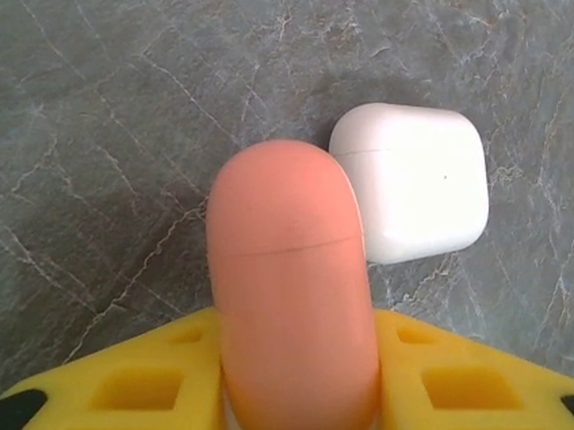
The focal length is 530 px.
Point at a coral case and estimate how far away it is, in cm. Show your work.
Position in the image: (290, 314)
Edge pixels: (218, 311), (368, 291)
Size in the image = sqrt((368 - 218)^2 + (311 - 291)^2) = 151 px
True size ≈ 1.9 cm
Depth = focal length * true size / size in the image = 530 * 1.9 / 151 = 6.7 cm
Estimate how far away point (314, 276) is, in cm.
6.3
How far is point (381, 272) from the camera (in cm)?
15.8
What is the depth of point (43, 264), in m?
0.100
